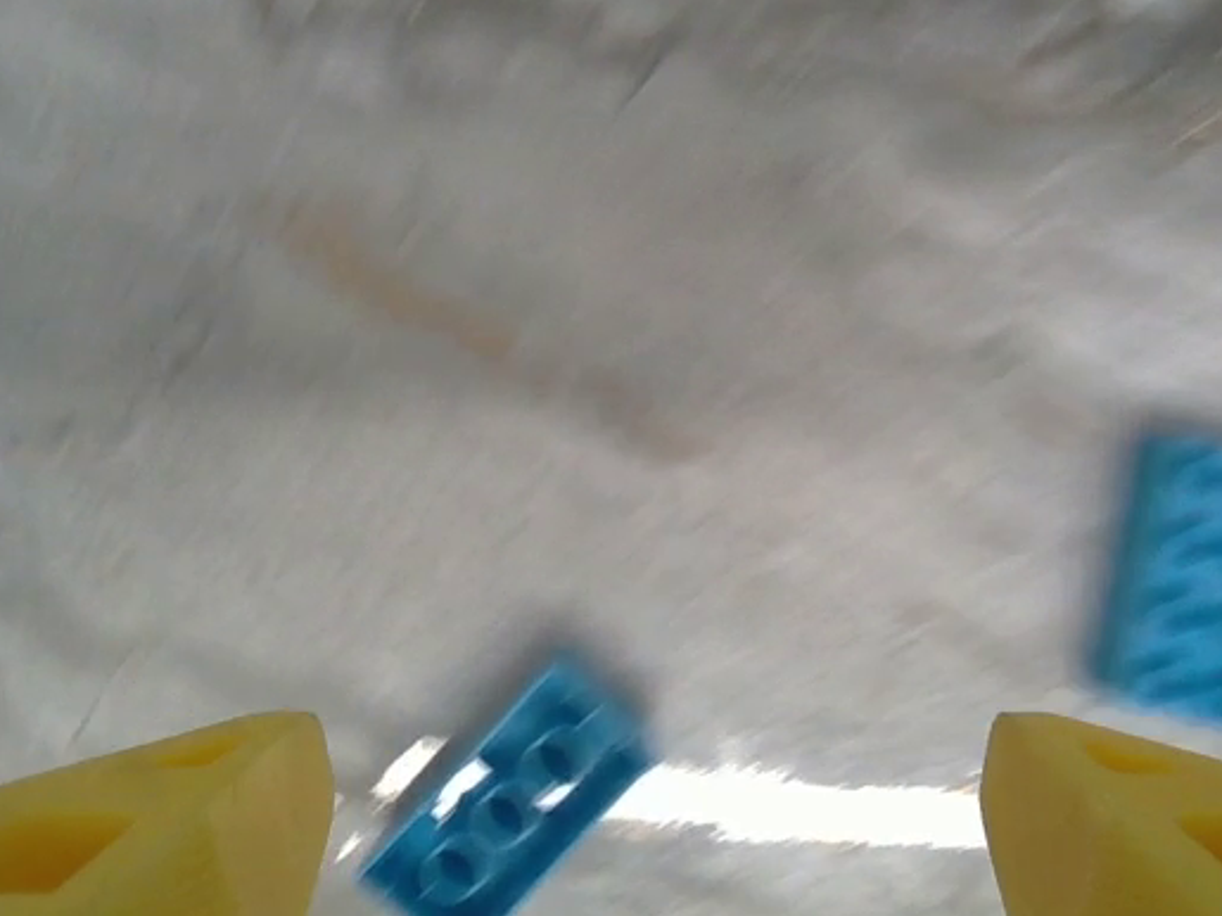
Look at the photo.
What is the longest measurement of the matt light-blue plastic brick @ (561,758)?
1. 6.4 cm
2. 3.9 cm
1. 6.4 cm
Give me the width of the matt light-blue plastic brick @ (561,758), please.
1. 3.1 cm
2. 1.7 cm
1. 3.1 cm
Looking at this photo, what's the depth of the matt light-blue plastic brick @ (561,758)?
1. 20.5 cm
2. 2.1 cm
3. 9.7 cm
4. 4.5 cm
1. 20.5 cm
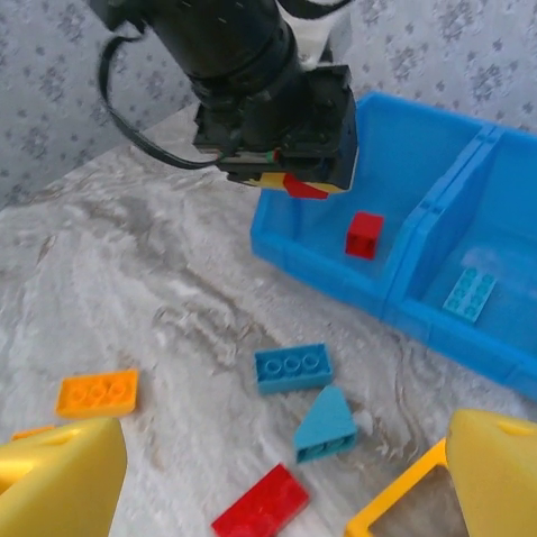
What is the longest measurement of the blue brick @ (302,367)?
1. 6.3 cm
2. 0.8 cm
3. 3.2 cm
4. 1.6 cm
1. 6.3 cm
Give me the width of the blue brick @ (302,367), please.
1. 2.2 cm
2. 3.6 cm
2. 3.6 cm
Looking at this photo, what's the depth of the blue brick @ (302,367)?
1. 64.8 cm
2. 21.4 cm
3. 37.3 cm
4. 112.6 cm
3. 37.3 cm
